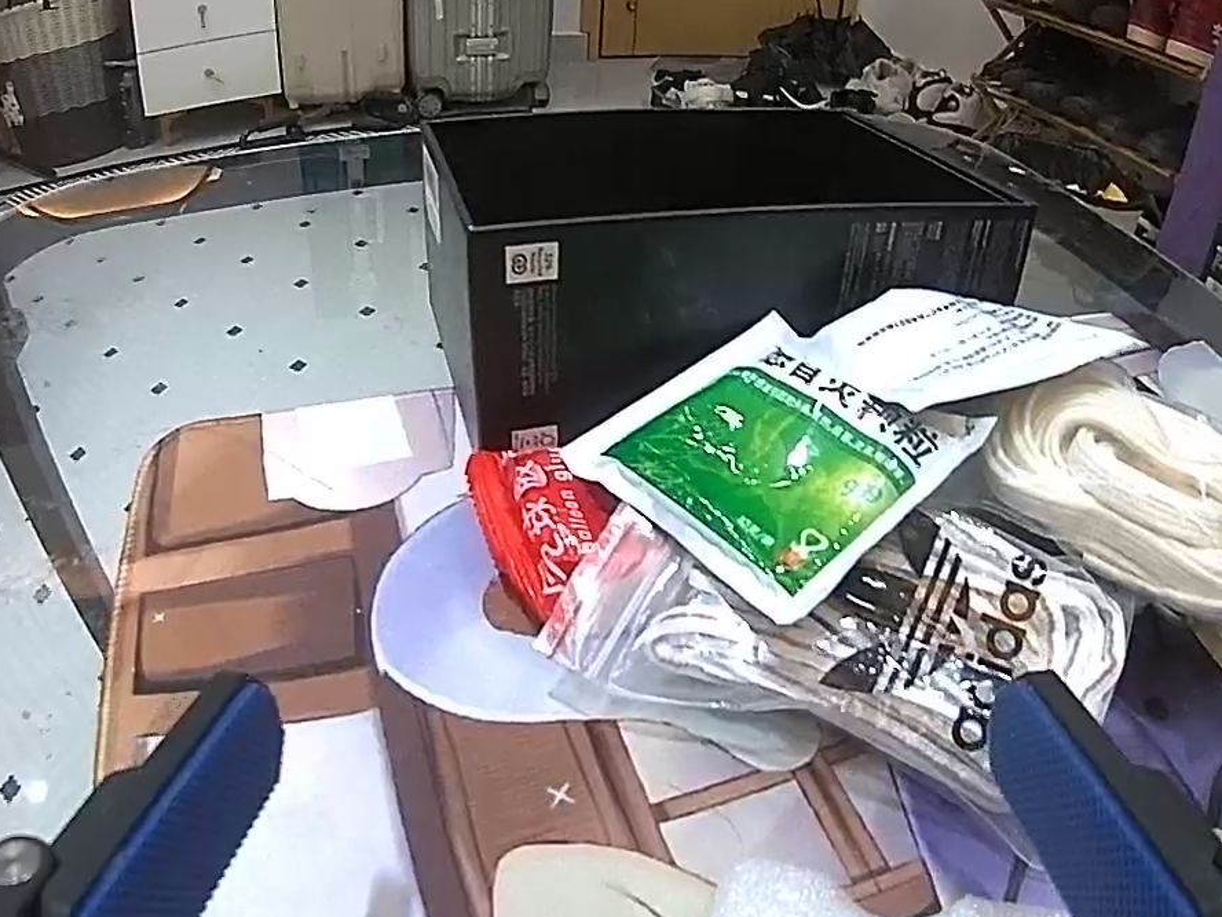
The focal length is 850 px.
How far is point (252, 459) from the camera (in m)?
0.230
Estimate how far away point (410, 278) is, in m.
0.347
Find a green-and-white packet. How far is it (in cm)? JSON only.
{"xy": [757, 467], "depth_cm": 17.5}
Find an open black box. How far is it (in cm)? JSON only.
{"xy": [725, 263], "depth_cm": 21.2}
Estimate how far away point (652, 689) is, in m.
0.163
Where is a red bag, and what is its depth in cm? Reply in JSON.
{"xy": [540, 537], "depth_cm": 18.2}
